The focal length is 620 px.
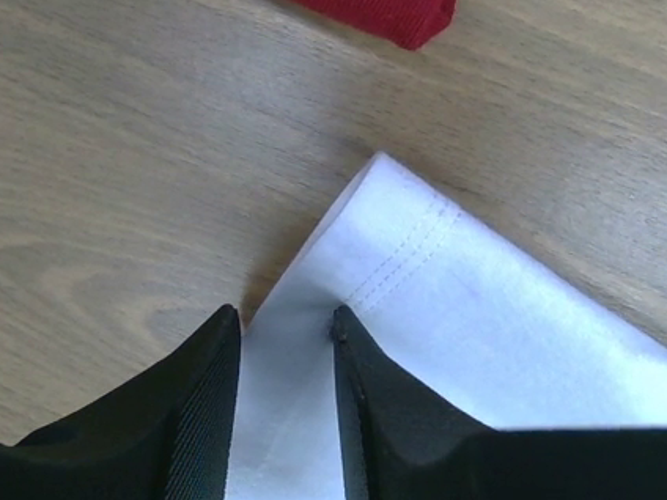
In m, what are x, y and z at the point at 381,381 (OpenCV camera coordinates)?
(0.007, 0.021, 0.097)

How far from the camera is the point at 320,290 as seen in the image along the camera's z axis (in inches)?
5.94

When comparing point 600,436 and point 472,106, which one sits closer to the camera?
point 600,436

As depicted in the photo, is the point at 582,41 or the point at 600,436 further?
the point at 582,41

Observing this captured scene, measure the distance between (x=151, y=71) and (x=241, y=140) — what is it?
0.03 meters

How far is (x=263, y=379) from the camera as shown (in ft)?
0.53

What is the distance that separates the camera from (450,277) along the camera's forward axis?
0.475 feet

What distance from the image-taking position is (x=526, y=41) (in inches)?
5.47

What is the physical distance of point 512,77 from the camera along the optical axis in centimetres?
14.1

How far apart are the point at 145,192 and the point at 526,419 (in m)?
0.11

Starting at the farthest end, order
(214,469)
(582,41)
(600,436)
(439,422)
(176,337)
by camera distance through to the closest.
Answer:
(176,337)
(582,41)
(214,469)
(439,422)
(600,436)

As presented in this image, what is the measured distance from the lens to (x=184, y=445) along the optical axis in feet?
0.27

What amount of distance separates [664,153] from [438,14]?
0.07m

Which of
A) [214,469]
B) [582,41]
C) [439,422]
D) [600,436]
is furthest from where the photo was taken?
[582,41]

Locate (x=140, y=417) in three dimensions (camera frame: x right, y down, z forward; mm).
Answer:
(-26, 23, 82)

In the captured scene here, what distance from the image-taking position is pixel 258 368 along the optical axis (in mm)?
159

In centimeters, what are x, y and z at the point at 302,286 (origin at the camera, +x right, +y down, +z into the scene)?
(-0.8, 0.9, 15.1)

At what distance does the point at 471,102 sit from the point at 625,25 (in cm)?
3.7

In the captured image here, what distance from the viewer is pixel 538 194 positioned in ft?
0.48

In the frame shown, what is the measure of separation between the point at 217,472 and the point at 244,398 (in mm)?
51

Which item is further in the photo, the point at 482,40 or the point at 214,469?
the point at 482,40

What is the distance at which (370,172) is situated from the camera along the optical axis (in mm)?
139

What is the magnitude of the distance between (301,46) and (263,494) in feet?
0.38
